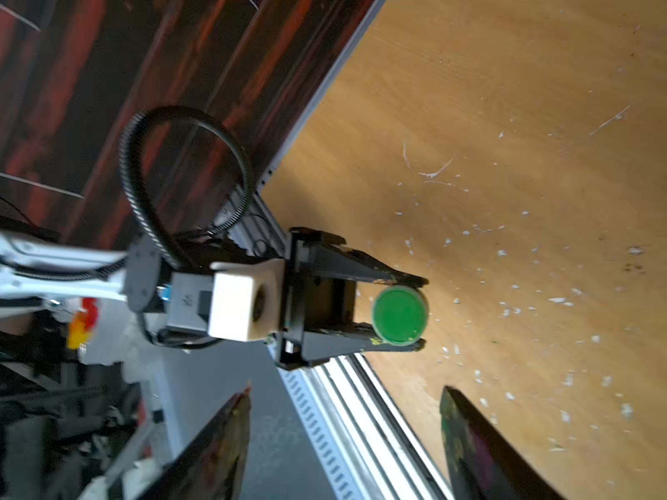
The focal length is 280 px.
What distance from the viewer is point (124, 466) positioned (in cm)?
73.9

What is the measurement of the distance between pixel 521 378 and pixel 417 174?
0.925 feet

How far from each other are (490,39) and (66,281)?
0.593 meters

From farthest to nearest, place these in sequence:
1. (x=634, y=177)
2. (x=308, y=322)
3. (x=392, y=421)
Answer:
1. (x=392, y=421)
2. (x=634, y=177)
3. (x=308, y=322)

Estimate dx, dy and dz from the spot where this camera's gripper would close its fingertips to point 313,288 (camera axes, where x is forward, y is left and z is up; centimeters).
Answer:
(11.2, 1.7, 2.3)

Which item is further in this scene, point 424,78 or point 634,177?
point 424,78

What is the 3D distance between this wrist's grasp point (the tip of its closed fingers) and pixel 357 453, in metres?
0.380

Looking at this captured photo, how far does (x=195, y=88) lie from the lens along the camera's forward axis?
54.3 cm

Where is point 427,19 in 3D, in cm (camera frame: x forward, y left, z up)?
(47.4, -16.1, 36.9)

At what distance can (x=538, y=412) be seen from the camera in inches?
11.62

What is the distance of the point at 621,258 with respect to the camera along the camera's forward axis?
0.279 metres

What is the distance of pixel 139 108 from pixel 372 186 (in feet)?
1.474

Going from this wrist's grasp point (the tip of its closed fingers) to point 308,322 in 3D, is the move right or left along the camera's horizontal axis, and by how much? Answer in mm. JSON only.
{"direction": "left", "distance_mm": 20}

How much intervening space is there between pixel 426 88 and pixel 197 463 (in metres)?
0.512

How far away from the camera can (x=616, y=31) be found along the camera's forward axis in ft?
1.036

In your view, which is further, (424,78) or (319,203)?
(319,203)

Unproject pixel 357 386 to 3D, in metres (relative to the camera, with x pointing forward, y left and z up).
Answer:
(0.422, -0.037, -0.191)

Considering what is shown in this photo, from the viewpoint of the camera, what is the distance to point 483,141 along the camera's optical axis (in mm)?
380

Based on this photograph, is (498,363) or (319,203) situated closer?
(498,363)

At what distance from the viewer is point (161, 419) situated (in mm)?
710

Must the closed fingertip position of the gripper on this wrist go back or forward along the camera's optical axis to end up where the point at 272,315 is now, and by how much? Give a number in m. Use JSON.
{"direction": "forward", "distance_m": 0.080}

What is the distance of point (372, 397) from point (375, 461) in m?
0.074

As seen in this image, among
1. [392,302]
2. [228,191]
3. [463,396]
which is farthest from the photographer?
[228,191]

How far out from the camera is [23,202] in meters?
0.515

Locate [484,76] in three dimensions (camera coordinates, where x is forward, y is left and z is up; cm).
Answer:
(39.7, -21.8, 23.4)

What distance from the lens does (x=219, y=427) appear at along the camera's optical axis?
0.083 metres

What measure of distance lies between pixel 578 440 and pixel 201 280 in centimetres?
37.4
